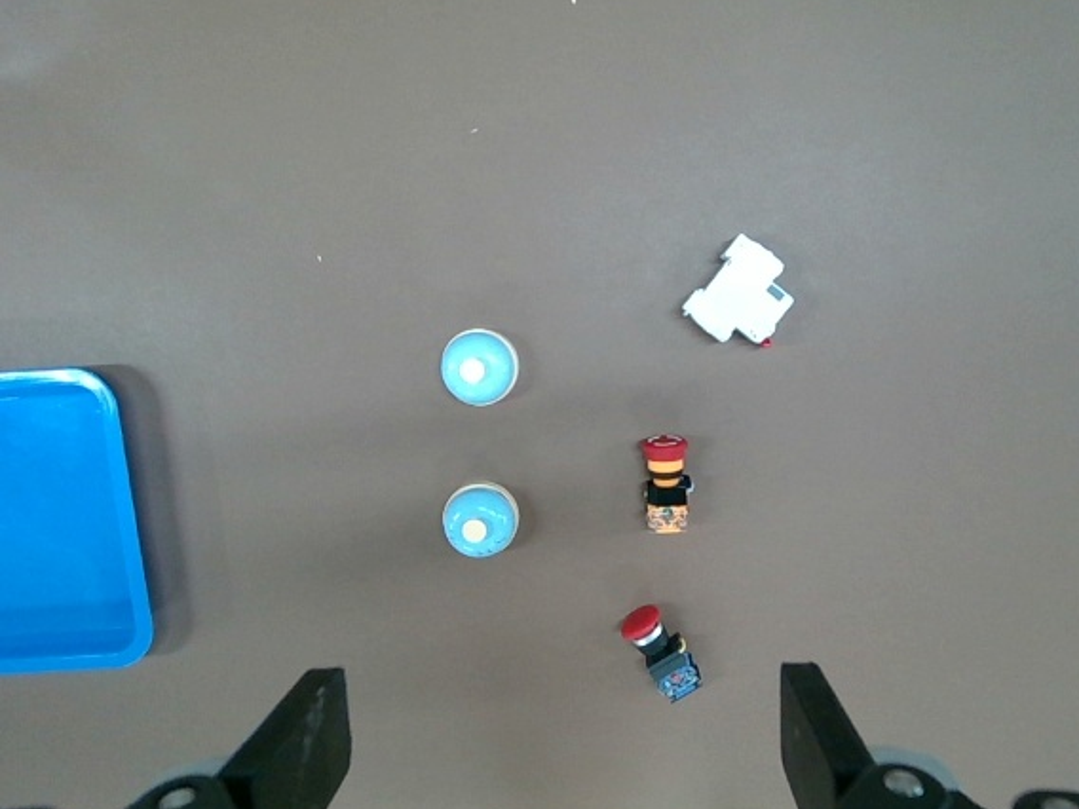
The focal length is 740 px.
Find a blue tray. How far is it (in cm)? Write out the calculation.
Location: (73, 587)
Edges: (76, 371), (76, 667)
Apparent size = 667 − 371 = 296 px
Physical size ≈ 26.2 cm
Depth = focal length × physical size / apparent size = 740 × 26.2 / 296 = 65.5 cm
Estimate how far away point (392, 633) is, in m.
0.66
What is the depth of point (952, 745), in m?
0.66
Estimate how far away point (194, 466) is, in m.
0.64
